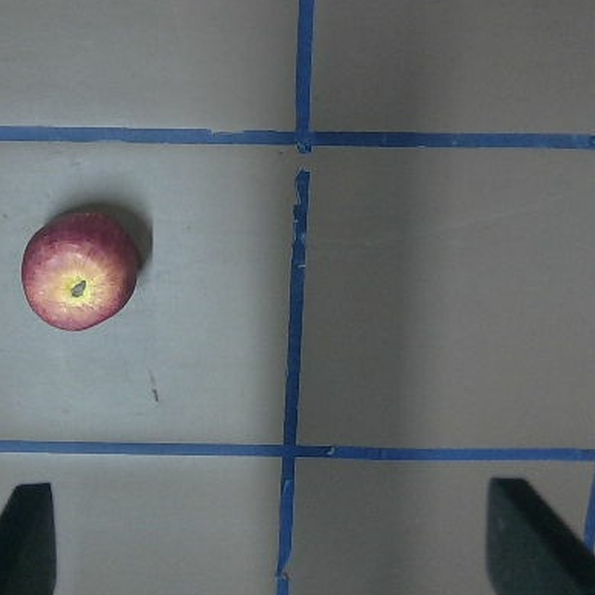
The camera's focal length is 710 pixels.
> From the jaws, how far left or right is the red apple at 82,256? Use a full sentence.
Lining my fingers up with the red apple at 82,256 takes a sideways move of 95 millimeters left.
> If I want the jaws centered on the red apple at 82,256 vertically in the wrist view, how far up or down do I go? Use a full sentence.
In the gripper frame, the vertical correction needed to align with the red apple at 82,256 is 15 millimeters up.
> How far off is the red apple at 82,256 from whoever took this picture? Use a full sentence.
The camera sees the red apple at 82,256 at a depth of 444 millimeters.
